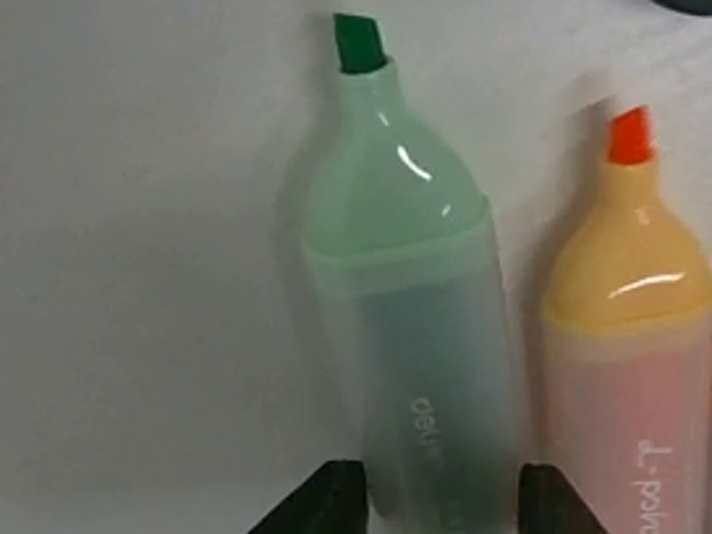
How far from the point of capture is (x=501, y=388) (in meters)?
0.136

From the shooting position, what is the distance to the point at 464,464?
0.454 feet

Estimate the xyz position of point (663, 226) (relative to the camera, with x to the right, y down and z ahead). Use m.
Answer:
(0.038, -0.005, 0.125)

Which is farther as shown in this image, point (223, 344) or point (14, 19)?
point (223, 344)

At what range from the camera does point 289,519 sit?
0.117 meters

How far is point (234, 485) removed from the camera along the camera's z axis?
0.500 ft

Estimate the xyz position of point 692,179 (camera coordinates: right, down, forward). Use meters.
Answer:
(0.044, -0.012, 0.131)

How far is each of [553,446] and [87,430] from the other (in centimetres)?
6.6

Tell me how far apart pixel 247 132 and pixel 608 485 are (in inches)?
2.74

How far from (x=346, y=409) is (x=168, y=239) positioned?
3.5cm

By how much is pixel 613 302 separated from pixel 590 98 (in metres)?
0.025

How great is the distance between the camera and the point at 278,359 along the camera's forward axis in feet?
0.465

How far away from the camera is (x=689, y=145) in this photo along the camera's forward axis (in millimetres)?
129

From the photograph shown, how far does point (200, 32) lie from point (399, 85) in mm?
23

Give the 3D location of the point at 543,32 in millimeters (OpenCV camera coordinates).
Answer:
(22, -27, 121)

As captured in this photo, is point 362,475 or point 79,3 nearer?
point 79,3

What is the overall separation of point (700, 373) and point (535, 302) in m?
0.025

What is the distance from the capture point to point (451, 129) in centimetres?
12.6

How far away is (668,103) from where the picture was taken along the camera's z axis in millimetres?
126

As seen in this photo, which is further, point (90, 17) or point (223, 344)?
point (223, 344)

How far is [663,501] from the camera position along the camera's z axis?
143 mm
